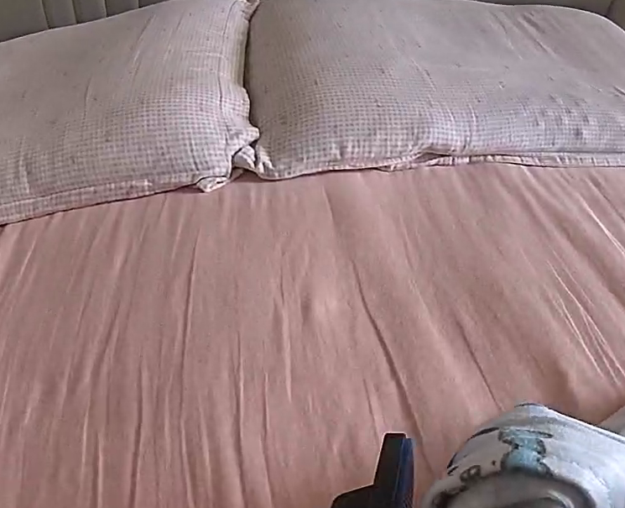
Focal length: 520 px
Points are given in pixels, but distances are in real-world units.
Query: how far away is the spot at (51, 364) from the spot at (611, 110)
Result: 0.626 m.
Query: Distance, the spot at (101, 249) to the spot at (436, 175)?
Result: 0.316 m.
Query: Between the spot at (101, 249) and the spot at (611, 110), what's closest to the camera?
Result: The spot at (101, 249).
